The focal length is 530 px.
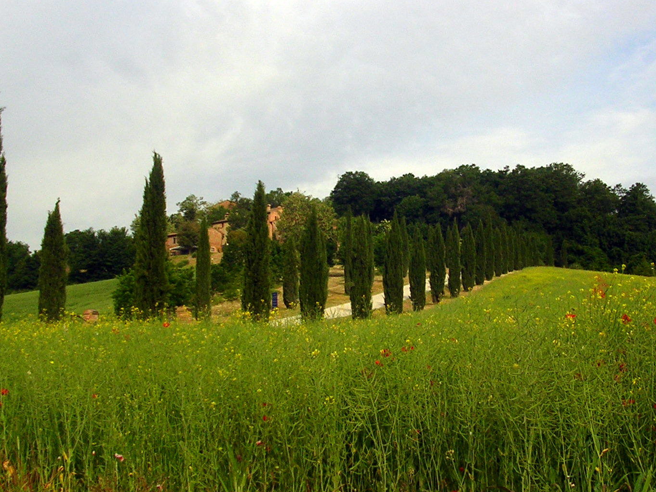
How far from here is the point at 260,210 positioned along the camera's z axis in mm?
17624

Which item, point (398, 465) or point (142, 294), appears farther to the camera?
point (142, 294)

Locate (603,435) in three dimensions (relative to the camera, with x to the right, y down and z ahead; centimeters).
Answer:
(139, 96, 251)

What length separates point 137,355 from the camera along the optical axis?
531cm

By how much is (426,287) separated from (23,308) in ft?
89.9

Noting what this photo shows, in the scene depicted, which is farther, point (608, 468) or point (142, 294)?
point (142, 294)

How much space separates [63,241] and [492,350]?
2022 centimetres

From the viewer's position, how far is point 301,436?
294 cm

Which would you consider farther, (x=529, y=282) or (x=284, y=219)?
(x=284, y=219)

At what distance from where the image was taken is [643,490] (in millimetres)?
2045

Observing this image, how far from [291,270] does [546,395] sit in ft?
94.6

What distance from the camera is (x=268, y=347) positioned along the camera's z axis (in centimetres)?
500

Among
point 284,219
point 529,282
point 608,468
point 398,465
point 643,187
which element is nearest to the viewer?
point 608,468

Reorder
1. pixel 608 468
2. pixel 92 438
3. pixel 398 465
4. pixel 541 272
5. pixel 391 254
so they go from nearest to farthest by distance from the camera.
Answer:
pixel 608 468 < pixel 398 465 < pixel 92 438 < pixel 391 254 < pixel 541 272

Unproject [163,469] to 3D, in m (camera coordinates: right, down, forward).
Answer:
(-0.96, 1.31, 3.06)

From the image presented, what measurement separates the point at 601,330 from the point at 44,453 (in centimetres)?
407

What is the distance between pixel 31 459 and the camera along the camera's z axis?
3571 mm

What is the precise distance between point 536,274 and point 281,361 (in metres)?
37.3

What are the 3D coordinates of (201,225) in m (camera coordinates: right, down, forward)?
(-5.62, -0.83, 24.29)

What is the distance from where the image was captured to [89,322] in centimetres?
1181

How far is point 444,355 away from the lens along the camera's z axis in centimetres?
373

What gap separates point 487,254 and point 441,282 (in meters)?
10.7

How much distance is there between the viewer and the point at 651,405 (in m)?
2.65
